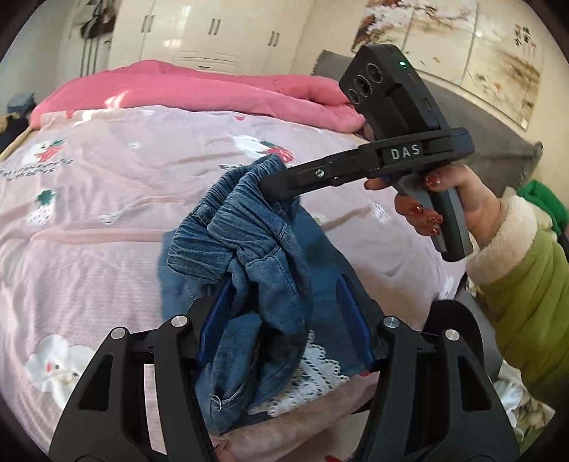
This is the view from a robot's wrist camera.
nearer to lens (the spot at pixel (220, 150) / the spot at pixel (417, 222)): the spot at pixel (417, 222)
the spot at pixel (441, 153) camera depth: 10 cm
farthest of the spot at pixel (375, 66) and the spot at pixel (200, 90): the spot at pixel (200, 90)
